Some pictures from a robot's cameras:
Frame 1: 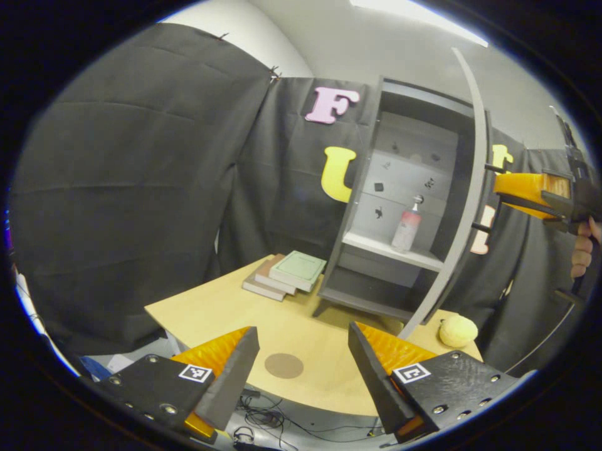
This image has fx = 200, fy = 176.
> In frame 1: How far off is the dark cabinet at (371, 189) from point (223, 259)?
1018 millimeters
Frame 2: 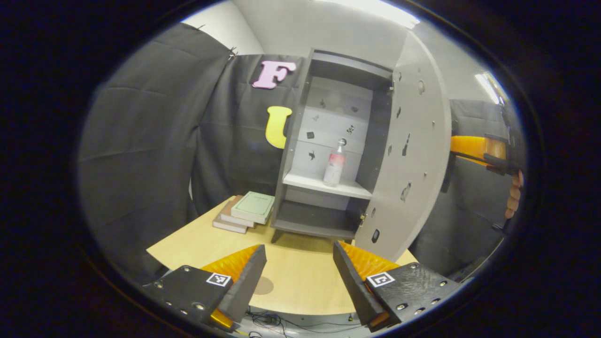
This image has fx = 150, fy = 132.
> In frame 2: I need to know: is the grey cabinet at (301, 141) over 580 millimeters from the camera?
yes
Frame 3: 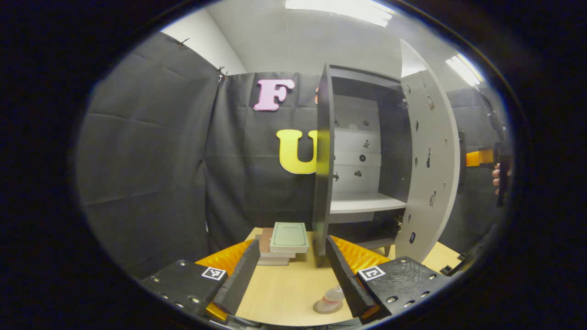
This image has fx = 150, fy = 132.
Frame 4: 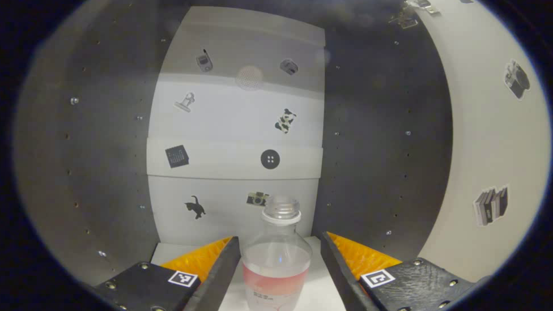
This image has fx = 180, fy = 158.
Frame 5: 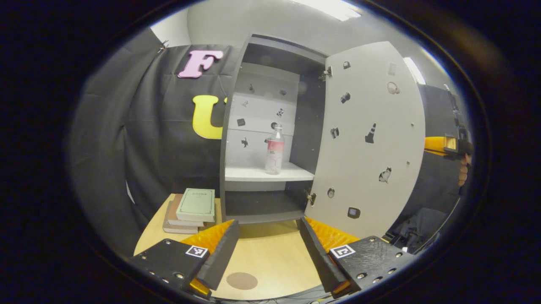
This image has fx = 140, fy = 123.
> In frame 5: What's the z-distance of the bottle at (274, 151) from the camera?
493 millimeters
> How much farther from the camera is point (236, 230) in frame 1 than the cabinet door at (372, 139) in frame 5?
892 millimeters
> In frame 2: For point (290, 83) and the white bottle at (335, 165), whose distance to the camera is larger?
point (290, 83)
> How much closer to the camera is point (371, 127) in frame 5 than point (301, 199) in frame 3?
646 millimeters
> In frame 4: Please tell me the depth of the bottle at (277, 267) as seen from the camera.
119 millimeters
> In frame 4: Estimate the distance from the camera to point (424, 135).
168 millimeters
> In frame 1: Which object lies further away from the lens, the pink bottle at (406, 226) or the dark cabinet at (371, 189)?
the dark cabinet
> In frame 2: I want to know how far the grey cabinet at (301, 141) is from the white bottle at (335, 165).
305 millimeters
